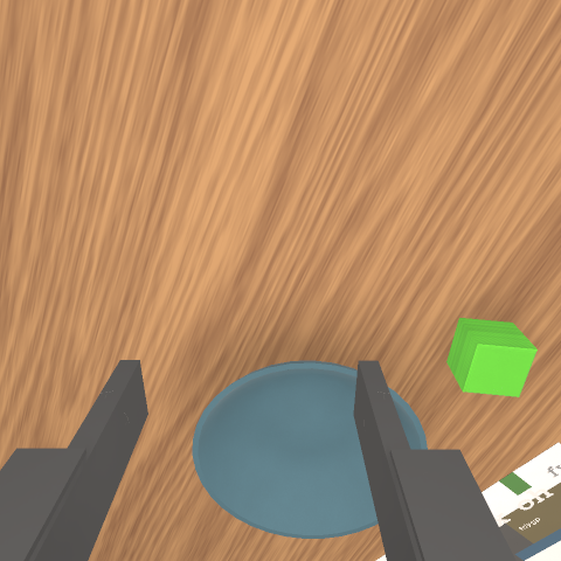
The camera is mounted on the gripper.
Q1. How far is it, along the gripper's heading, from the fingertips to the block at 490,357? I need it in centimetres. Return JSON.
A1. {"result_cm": 4.6}

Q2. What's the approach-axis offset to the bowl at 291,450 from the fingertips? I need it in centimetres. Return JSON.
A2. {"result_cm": 7.3}

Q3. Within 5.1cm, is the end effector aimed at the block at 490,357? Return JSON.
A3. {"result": false}

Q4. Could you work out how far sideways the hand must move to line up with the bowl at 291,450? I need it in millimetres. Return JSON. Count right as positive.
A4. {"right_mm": 17}

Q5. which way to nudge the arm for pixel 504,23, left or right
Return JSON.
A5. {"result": "right"}

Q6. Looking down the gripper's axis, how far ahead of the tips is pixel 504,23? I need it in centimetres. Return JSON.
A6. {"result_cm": 7.3}

